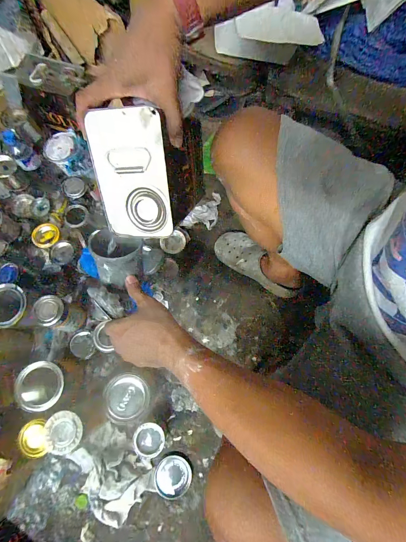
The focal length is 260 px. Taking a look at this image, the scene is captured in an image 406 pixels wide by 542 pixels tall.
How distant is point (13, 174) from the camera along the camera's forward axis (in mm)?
743

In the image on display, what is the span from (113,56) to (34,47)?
193 mm

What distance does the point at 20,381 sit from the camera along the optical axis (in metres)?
0.567

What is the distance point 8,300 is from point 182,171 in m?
0.543

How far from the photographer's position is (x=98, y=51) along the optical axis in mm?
721

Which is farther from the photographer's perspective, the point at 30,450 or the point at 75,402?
the point at 75,402

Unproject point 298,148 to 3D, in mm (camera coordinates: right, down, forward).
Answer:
(150, -190, 402)

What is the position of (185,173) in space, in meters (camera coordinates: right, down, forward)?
(-0.029, -0.164, 0.438)

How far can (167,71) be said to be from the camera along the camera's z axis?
2.408ft

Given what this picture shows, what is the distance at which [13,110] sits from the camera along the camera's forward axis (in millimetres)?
696

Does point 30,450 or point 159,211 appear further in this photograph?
point 30,450

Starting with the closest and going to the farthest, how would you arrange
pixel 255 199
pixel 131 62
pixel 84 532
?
pixel 255 199 < pixel 84 532 < pixel 131 62

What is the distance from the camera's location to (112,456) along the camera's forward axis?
628mm

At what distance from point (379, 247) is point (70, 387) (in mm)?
724

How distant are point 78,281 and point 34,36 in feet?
2.089

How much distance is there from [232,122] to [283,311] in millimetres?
539

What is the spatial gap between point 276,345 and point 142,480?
479 millimetres

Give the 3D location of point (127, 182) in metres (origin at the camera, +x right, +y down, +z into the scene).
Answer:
(-0.105, -0.123, 0.365)

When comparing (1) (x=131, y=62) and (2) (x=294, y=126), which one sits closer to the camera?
(2) (x=294, y=126)

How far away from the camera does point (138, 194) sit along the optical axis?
371 millimetres

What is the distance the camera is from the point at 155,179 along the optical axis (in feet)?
1.175

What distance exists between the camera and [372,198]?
391 millimetres

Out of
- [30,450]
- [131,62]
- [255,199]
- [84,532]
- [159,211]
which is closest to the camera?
[159,211]
